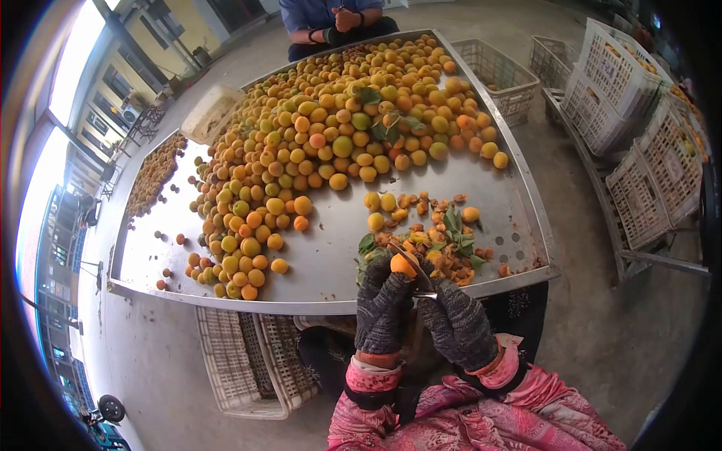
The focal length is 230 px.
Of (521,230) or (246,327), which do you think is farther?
(246,327)

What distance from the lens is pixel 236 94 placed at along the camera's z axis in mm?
864

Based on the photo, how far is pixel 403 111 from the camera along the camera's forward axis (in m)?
0.512

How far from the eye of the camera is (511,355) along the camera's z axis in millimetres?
214

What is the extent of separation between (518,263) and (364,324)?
1.115 feet

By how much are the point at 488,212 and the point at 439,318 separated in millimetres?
312

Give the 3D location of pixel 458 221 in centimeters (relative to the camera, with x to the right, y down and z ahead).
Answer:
(18.7, 1.4, 43.8)

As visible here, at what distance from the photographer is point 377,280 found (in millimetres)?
279

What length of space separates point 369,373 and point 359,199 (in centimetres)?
40.4

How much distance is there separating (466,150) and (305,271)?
0.495 m

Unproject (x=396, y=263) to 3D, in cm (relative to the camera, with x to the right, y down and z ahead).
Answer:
(3.4, 5.6, 25.4)

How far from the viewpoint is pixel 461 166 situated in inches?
20.89

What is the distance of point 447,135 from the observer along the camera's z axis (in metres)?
0.513

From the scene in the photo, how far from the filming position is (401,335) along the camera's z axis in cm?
27.6

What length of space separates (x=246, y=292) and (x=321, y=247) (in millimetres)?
216

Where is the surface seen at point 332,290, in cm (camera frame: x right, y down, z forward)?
(-7.0, 16.2, 46.8)

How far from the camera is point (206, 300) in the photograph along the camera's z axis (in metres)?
0.464

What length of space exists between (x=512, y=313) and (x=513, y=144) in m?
0.370

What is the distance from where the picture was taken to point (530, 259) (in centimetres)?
38.4
